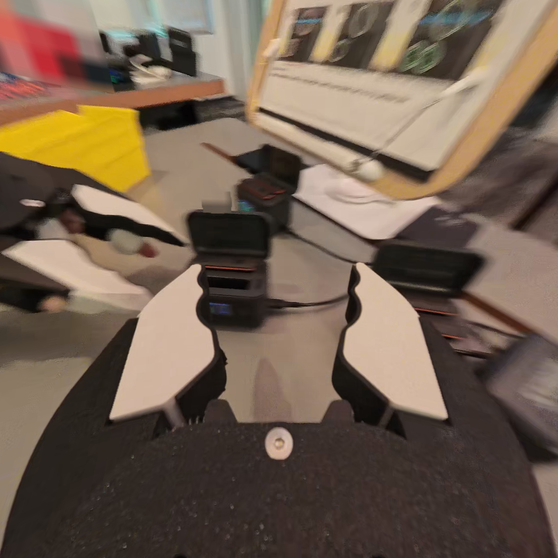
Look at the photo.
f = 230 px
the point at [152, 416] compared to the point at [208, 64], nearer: the point at [152, 416]
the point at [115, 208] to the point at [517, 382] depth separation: 6.5cm
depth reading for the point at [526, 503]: 4.4cm
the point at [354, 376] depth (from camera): 6.8cm
